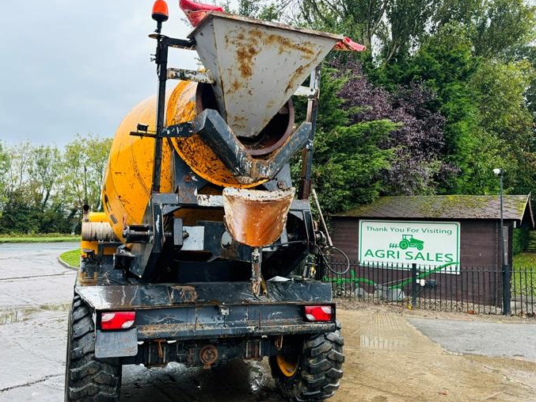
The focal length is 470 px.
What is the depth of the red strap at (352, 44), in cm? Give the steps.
Edges: (334, 45), (366, 48)
True size ~ 29.2 cm
Apparent size = sqrt((366 - 334)**2 + (48 - 45)**2) = 32 px
Depth = focal length * true size / apparent size = 470 * 29.2 / 32 = 428.9 cm
